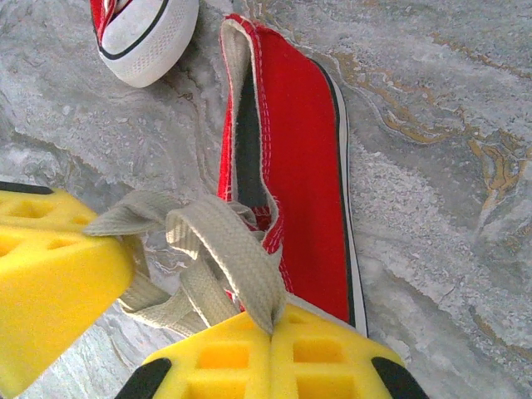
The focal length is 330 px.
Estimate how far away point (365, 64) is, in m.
0.193
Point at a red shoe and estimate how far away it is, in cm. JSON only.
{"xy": [285, 162], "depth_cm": 15.6}
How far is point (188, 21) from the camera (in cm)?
22.9
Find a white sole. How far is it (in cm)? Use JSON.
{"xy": [160, 50], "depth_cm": 21.9}
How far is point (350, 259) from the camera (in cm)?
15.6
